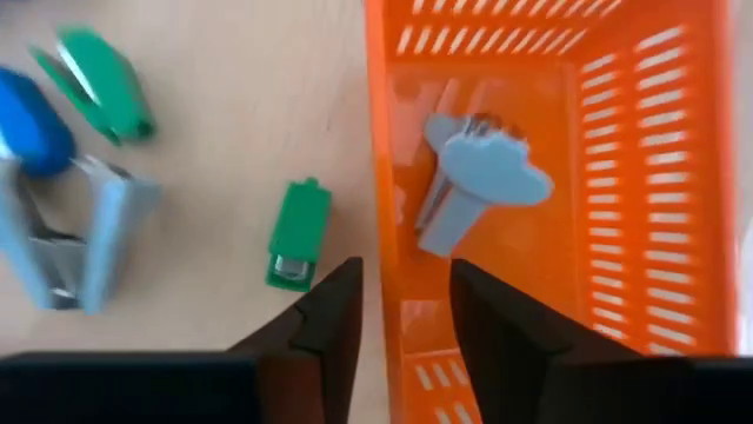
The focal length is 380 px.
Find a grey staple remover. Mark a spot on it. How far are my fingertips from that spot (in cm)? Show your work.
Where the fingertips would meet: pixel (412, 278), depth: about 10.9 cm
Grey staple remover: pixel (477, 177), depth: about 13.0 cm
Forward = object depth - fingertip depth = 13.0 - 10.9 = 2.1 cm
Right of the fingertips: about 2.4 cm
Down from the fingertips: about -3.1 cm
Straight-line distance = sqrt(forward^2 + right^2 + down^2) = sqrt(2.1^2 + 2.4^2 + (-3.1)^2) = 4.4 cm
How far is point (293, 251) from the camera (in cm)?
14.1
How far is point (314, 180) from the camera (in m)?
0.160
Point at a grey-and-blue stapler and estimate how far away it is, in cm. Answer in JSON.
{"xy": [65, 237], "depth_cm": 14.0}
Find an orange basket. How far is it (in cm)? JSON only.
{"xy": [659, 212], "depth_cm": 14.4}
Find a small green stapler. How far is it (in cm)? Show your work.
Location: (297, 237)
Edge pixels: (274, 227), (323, 241)
Size in the image = sqrt((323 - 274)^2 + (241 - 227)^2) = 51 px
Physical size: about 1.9 cm
Distance = focal length * physical size / size in the image = 380 * 1.9 / 51 = 14.2 cm
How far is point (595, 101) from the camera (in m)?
0.166
